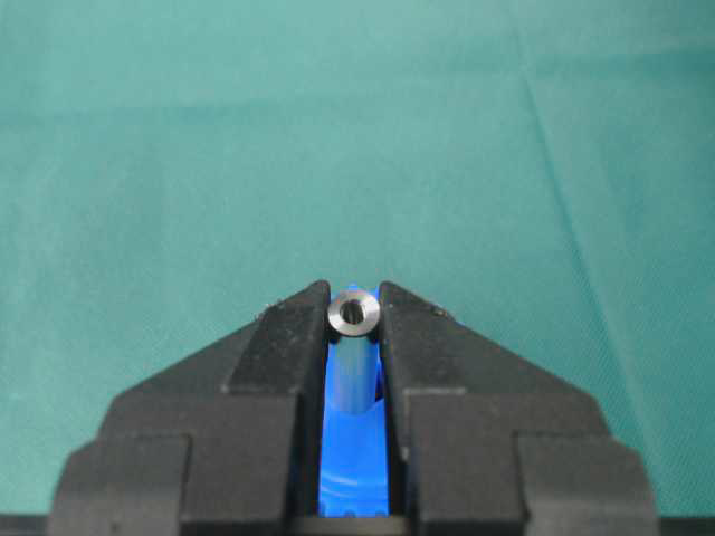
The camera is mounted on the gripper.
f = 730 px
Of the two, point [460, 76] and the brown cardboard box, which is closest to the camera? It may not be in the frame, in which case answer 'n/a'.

n/a

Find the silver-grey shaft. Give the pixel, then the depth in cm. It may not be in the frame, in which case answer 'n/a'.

[352, 314], 14.5 cm

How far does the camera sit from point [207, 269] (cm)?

27.7 cm

